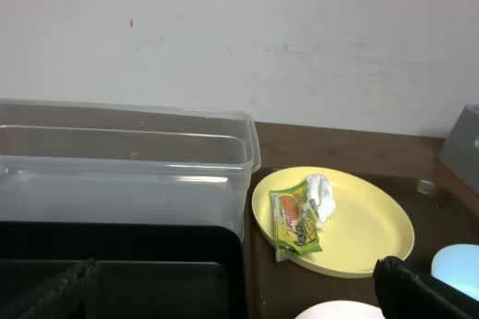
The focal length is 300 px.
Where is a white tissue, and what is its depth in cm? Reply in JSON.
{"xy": [320, 193], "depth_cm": 36.7}
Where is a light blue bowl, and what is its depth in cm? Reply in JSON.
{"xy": [478, 269], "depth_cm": 28.4}
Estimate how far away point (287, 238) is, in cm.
30.2
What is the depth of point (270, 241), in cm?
32.4
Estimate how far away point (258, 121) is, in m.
0.613
